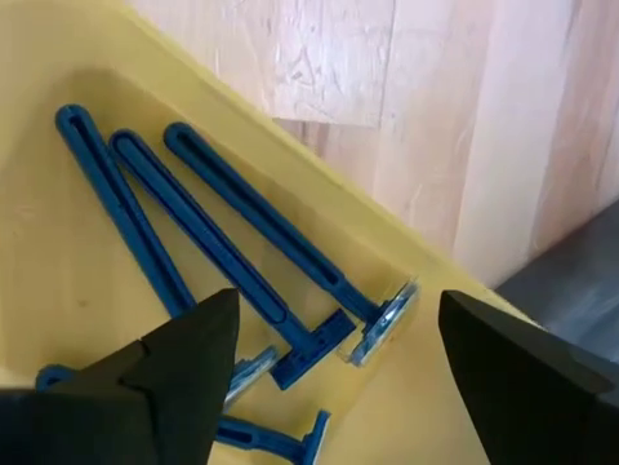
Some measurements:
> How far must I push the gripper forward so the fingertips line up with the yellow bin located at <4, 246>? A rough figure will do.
about 3 cm
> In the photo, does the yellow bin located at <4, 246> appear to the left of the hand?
yes
